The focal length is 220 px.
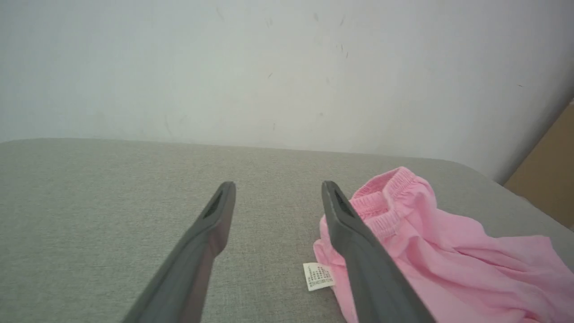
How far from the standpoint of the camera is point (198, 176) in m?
0.315

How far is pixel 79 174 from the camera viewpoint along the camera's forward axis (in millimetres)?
282

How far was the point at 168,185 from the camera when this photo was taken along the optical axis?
0.937ft

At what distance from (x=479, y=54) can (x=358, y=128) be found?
39.8 cm

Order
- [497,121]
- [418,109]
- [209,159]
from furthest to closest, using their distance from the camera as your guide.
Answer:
[497,121]
[418,109]
[209,159]

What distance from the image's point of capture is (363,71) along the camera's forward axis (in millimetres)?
564

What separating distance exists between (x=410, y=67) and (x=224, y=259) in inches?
25.14

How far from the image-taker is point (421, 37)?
1.792 ft

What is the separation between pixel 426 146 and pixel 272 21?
62.8cm

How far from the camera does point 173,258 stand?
0.065 m

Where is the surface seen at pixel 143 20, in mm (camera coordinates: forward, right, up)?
(422, -275, 265)

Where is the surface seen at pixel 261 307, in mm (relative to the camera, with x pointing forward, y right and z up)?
(178, -19, -122)

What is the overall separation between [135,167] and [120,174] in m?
0.023

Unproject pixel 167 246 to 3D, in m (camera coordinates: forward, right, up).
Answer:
(0.208, -0.109, -0.084)

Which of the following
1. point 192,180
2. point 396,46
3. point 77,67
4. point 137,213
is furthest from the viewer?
point 396,46

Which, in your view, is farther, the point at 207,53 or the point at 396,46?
the point at 396,46

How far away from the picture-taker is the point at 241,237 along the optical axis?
22.9cm

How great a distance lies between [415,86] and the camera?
0.618 meters

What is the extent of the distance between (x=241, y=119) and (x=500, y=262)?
525 mm

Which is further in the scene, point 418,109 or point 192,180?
point 418,109

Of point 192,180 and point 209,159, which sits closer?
point 192,180

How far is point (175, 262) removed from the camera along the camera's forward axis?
64 mm

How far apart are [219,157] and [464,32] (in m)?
0.695
